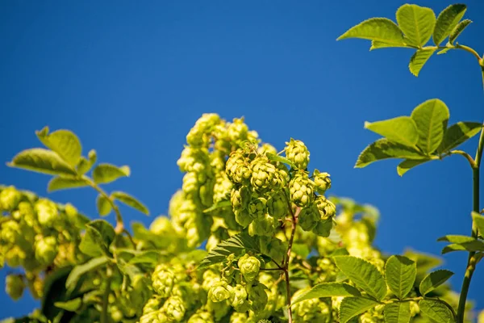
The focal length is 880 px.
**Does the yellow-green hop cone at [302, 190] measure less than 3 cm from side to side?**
yes

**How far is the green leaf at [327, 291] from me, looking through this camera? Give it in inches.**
27.2 in

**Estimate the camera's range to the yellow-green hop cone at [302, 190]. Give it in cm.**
68.5 cm

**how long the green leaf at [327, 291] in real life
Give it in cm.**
5.1 cm

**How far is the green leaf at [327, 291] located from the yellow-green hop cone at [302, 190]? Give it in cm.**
8.3 cm

